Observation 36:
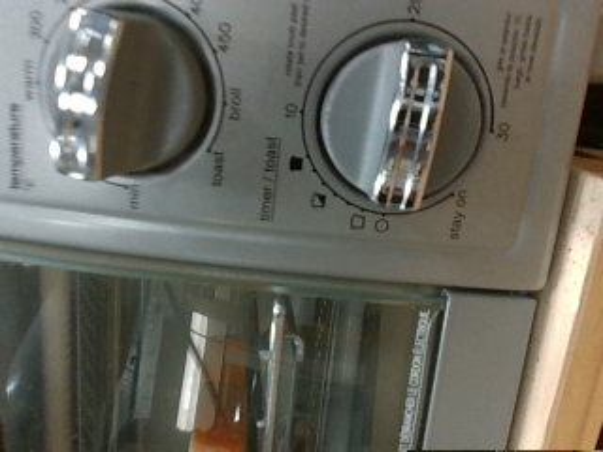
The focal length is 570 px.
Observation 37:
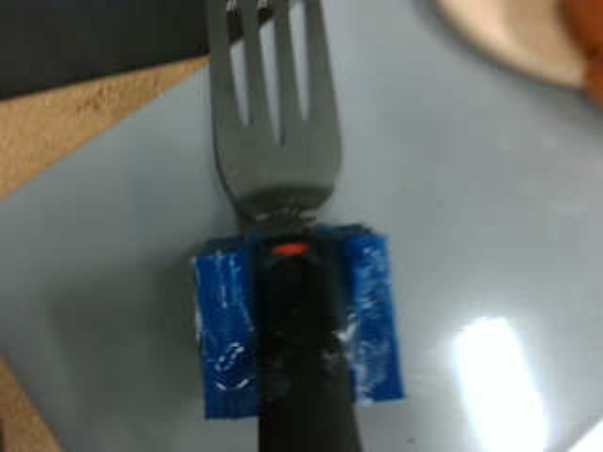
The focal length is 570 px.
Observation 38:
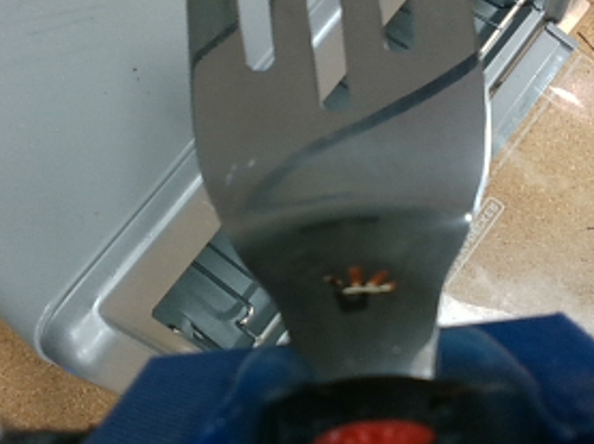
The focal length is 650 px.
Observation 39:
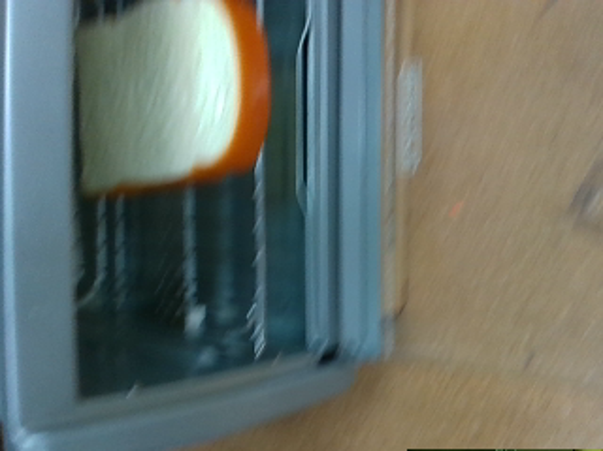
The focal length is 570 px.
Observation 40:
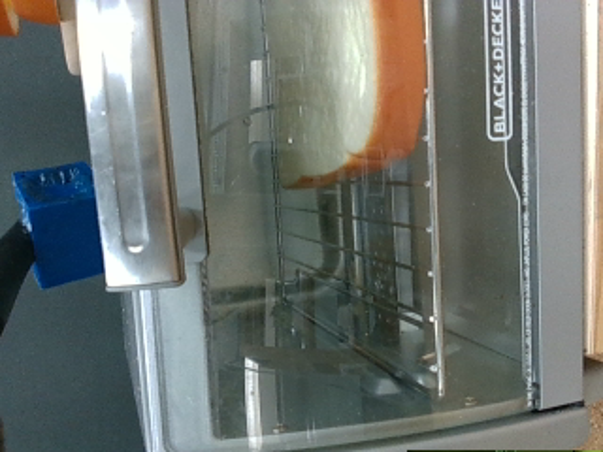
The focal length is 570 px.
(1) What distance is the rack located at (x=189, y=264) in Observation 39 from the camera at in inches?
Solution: 15.8 in.
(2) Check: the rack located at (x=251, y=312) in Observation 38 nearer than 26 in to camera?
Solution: Yes.
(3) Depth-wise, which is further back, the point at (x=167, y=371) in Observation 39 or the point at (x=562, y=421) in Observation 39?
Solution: The point at (x=562, y=421) in Observation 39.
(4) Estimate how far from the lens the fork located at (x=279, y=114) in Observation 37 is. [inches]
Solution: 7.8 in.
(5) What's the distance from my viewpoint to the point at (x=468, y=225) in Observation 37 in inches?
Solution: 7.6 in.
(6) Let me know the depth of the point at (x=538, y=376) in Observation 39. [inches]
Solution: 13.3 in.
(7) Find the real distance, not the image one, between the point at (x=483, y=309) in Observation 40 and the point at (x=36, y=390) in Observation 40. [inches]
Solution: 21.6 in.
